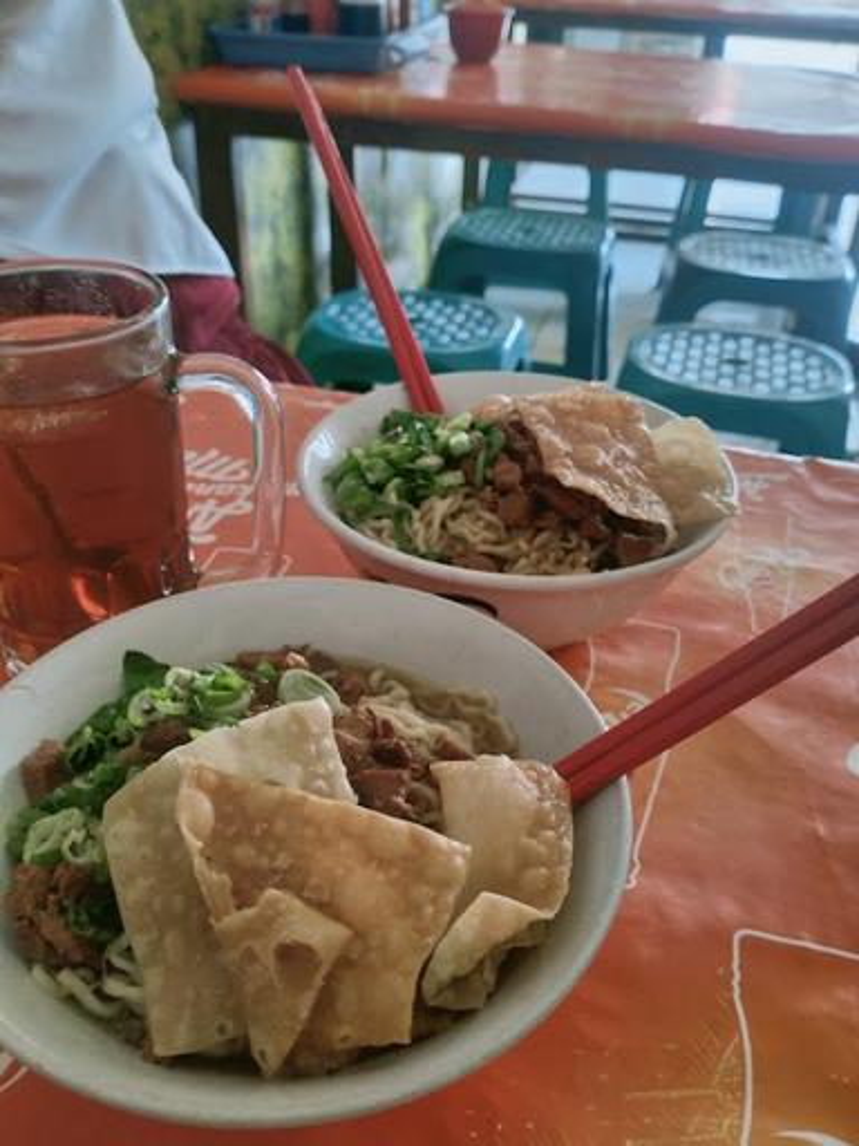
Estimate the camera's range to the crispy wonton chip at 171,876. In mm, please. Around 491 mm.
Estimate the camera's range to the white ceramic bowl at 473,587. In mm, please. Around 615 mm.
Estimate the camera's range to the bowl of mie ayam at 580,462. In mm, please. Around 669 mm.
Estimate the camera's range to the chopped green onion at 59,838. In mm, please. Around 514 mm.
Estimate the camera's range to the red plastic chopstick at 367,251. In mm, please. Around 737 mm.
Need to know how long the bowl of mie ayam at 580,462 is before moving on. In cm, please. close to 18.5 cm
